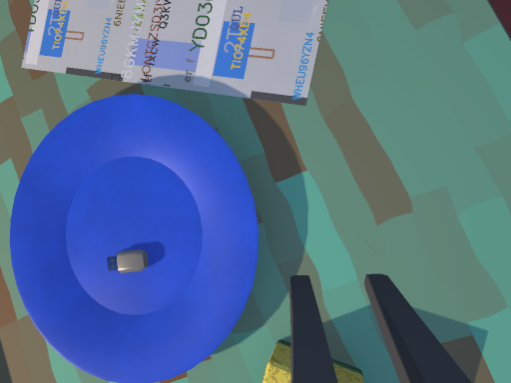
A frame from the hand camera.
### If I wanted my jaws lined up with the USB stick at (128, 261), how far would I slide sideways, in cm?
Left 13.5 cm

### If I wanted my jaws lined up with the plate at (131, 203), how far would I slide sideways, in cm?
Left 13.7 cm

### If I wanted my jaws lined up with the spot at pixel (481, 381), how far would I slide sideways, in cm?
Right 12.3 cm

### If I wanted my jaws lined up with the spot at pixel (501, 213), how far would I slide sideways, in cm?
Right 13.8 cm

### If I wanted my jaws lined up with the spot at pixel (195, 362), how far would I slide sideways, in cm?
Left 7.5 cm

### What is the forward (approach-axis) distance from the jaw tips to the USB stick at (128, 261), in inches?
5.0 in

